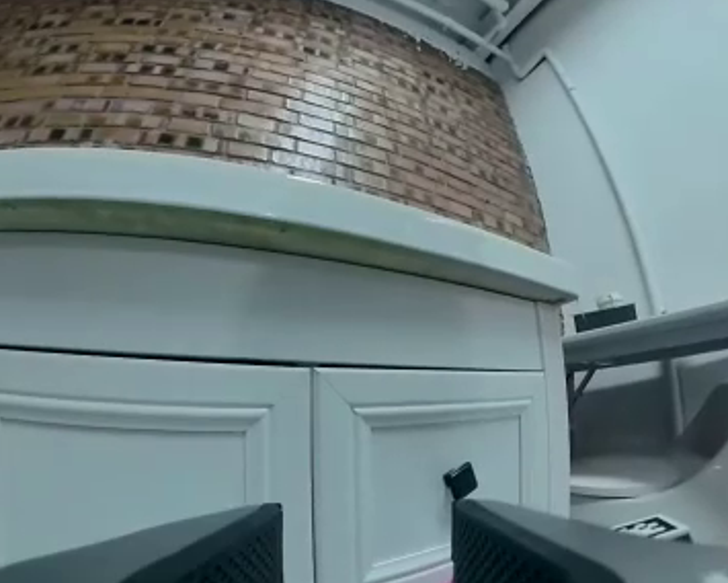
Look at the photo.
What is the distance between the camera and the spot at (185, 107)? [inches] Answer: Its depth is about 31.8 in.
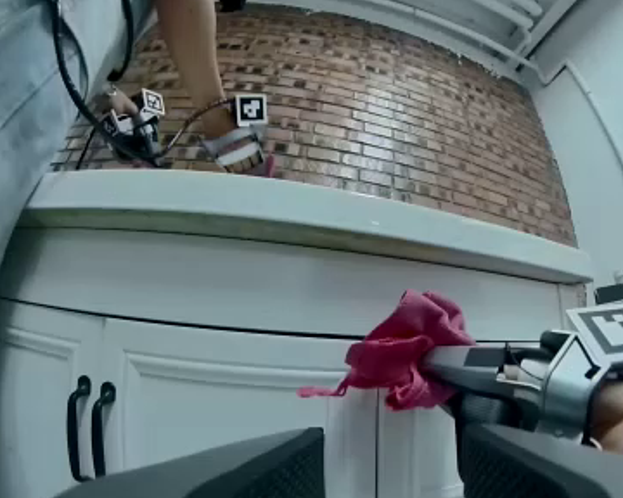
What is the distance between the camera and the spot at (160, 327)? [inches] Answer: Its depth is about 9.8 in.
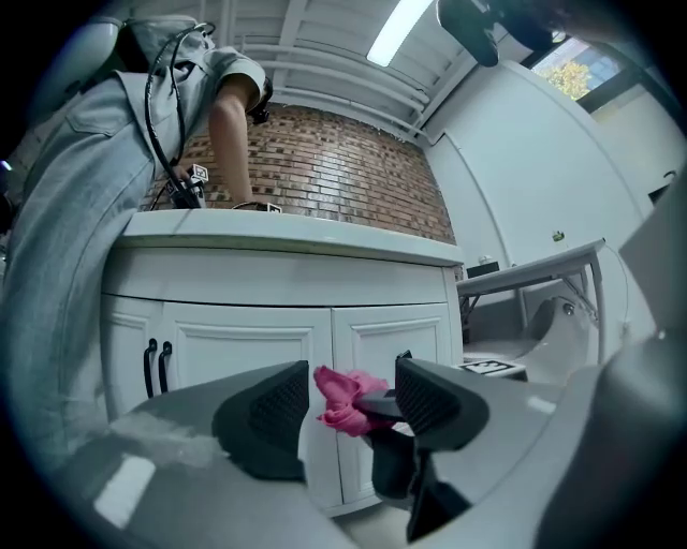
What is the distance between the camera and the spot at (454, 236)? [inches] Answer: Its depth is about 47.8 in.
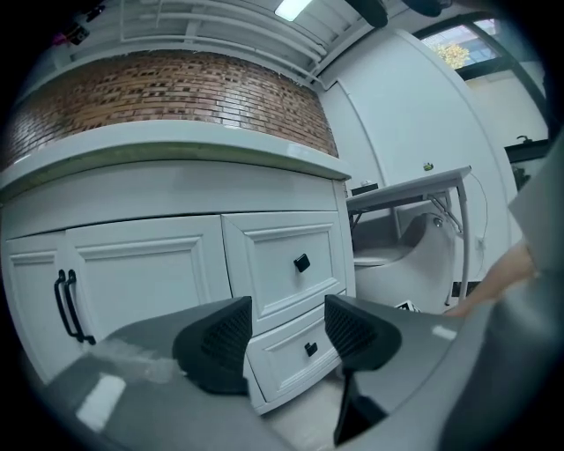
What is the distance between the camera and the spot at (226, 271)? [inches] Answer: Its depth is about 7.6 in.
